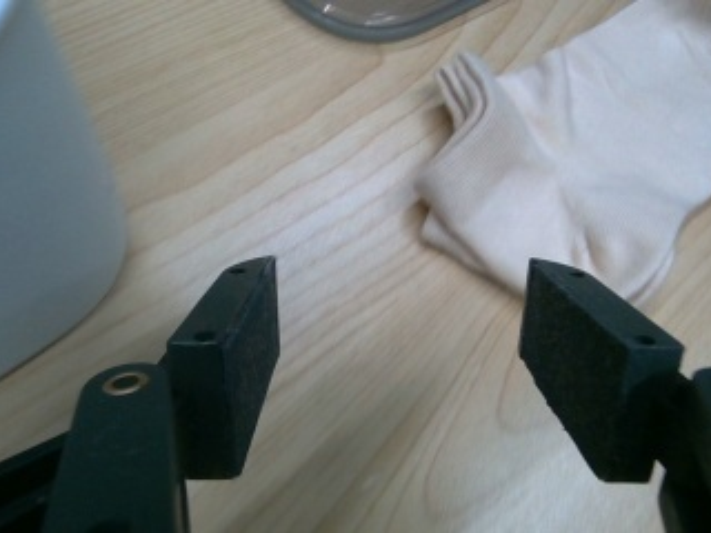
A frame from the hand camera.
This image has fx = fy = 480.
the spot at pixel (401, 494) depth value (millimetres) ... 116
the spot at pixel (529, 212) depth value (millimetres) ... 157
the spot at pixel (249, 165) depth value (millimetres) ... 152
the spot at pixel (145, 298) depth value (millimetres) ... 128
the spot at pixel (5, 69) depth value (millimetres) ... 64
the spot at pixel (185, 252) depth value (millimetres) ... 135
